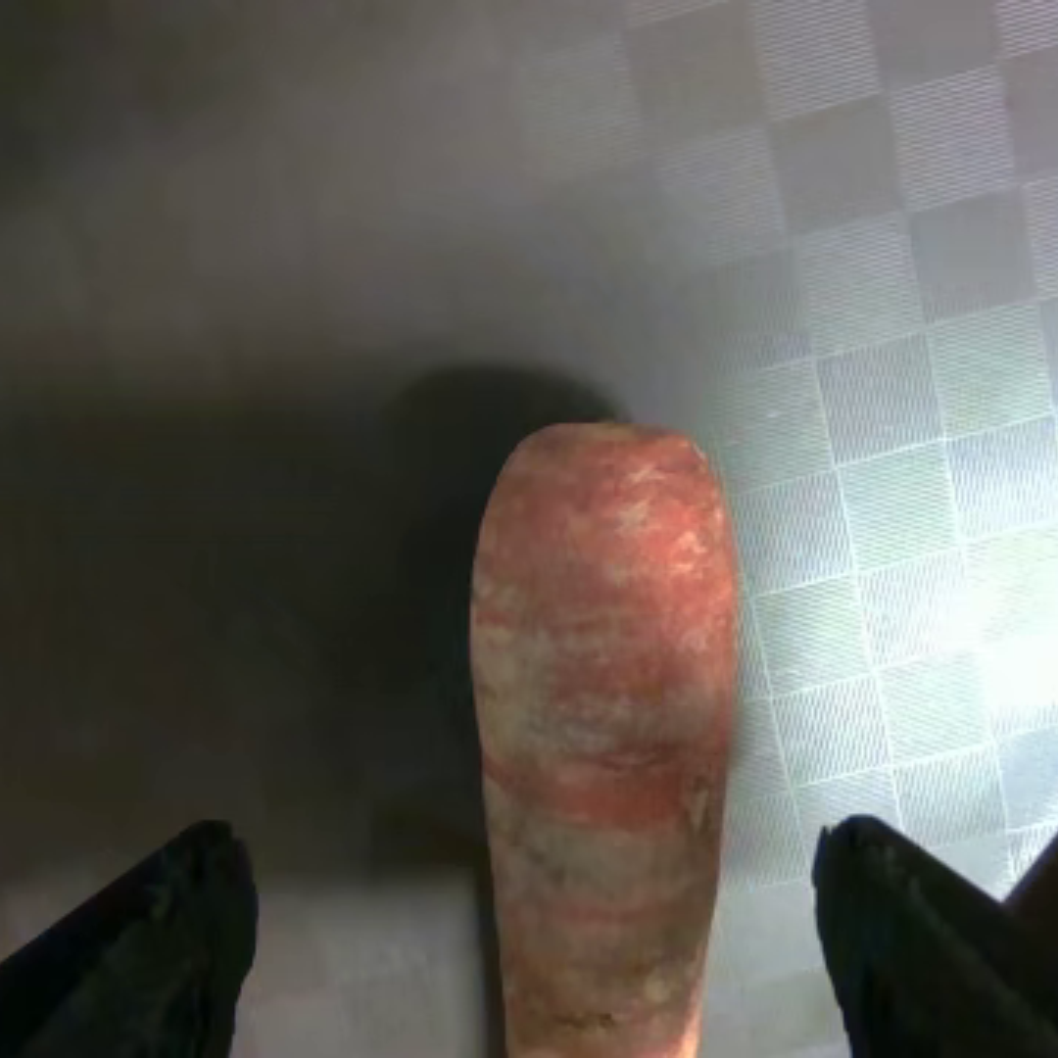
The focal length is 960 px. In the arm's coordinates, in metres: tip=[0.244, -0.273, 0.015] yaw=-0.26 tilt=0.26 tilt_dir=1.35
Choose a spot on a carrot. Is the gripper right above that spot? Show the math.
Carrot: at (603, 706)
Where the gripper would land: (517, 868)
Error right in the picture ≈ 0.008 m
Error up in the picture ≈ 0.020 m
Picture right, in the arm's axes = (cos(yaw), sin(yaw)) = (cos(-0.26), sin(-0.26)) = (0.966, -0.257)
Picture up, in the arm's axes = (-sin(yaw), cos(yaw)) = (0.257, 0.966)
Move = error right * picture right + error up * picture up = 0.008 * (0.966, -0.257) + 0.020 * (0.257, 0.966) = (0.013, 0.017) m
Goal = tip + move = (0.244, -0.273) + (0.013, 0.017) = (0.257, -0.256) m
Length of the move = sqrt(0.013^2 + 0.017^2) = 0.021 m
Lined up (within 0.02 m)? 0.021 >= 0.02, so no
